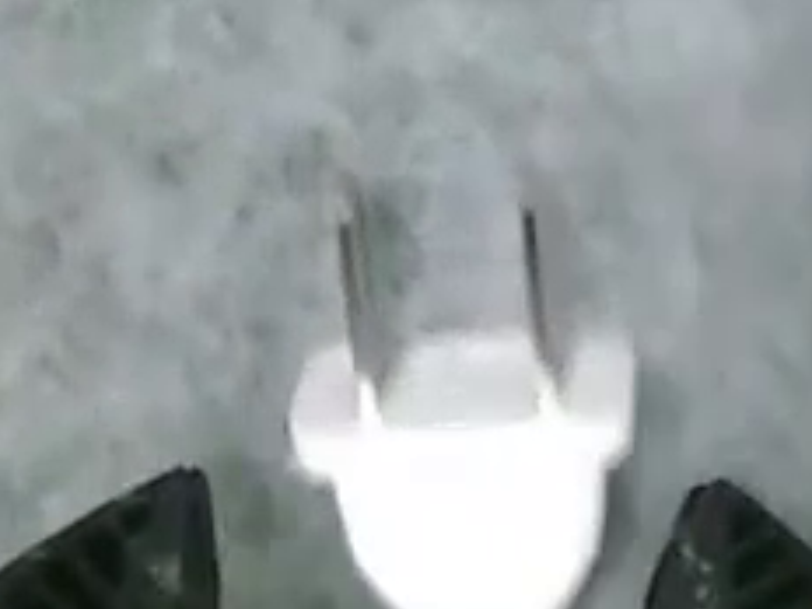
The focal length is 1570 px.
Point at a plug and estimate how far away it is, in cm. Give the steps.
Location: (463, 449)
Edge pixels: (310, 475), (598, 530)
Size in pixels = √((598 − 310)² + (530 − 475)²) = 293 px
Actual size ≈ 2.2 cm
Depth = focal length × actual size ÷ size in pixels = 1570 × 2.2 ÷ 293 = 11.8 cm
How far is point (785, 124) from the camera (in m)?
0.115
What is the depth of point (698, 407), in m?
0.126
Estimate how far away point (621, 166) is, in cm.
11.8
